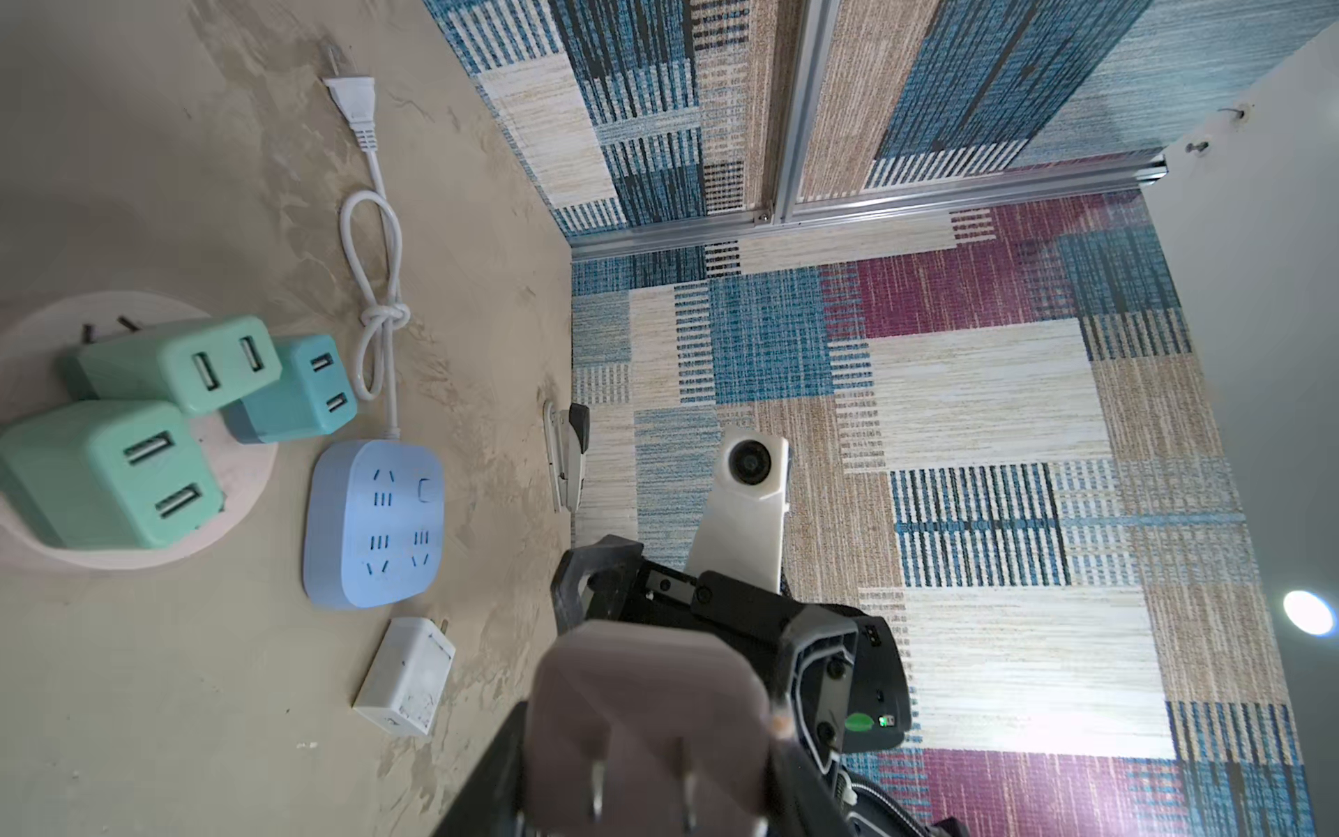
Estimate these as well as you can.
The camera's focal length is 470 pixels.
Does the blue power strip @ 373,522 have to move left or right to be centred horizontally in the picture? right
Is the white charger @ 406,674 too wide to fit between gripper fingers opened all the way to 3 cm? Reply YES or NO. YES.
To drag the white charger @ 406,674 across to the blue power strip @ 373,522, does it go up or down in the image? up
